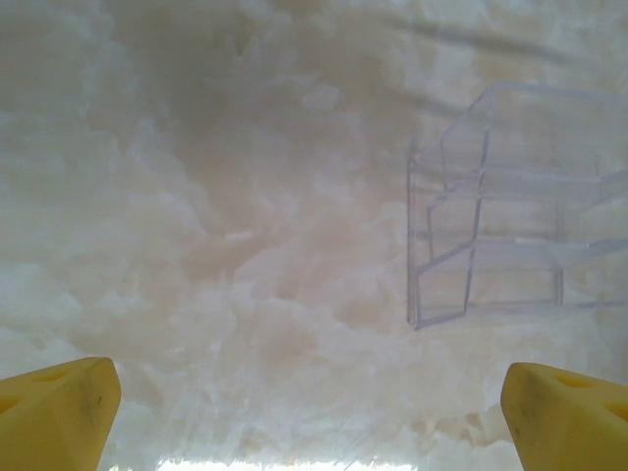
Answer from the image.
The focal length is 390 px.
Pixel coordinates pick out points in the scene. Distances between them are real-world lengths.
the spot at pixel 575,238 to the spot at pixel 21,199 straight line: 31.4 cm
the spot at pixel 21,199 depth from viewpoint: 17.1 cm
the spot at pixel 575,238 z-depth: 24.9 cm
lens-to-spot at pixel 601,236 distance: 25.5 cm
the spot at pixel 323,239 distance from lens: 20.6 cm
the spot at pixel 95,126 depth (from camera): 17.9 cm
the spot at pixel 53,53 camera distance: 17.4 cm
distance between the spot at pixel 98,32 and the spot at pixel 601,236: 31.8 cm
